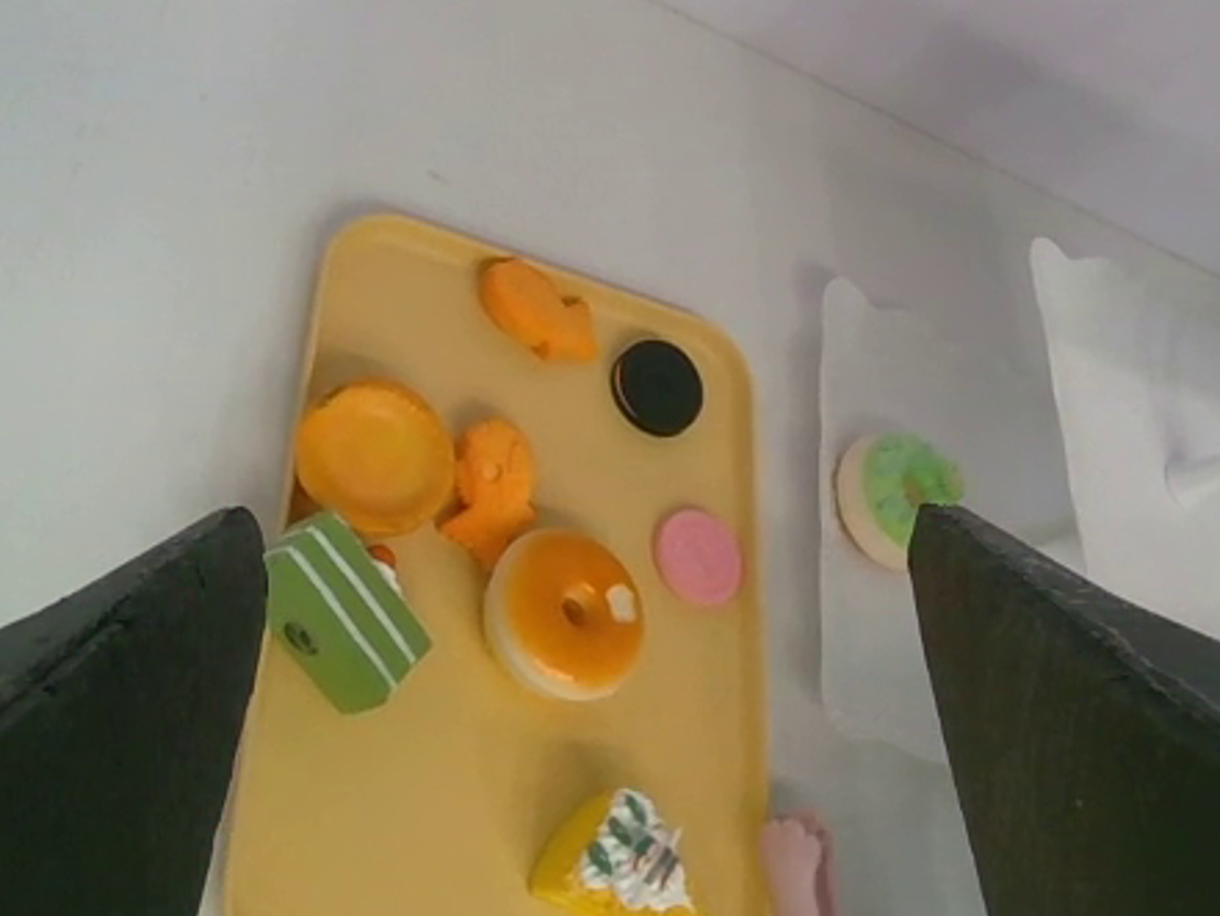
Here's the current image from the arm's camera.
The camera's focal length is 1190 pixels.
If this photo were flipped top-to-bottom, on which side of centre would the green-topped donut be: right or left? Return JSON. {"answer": "right"}
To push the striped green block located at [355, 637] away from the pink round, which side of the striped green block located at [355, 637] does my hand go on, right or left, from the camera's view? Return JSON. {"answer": "right"}
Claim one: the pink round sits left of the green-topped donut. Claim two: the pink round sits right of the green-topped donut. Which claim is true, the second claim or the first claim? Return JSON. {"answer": "the first claim"}
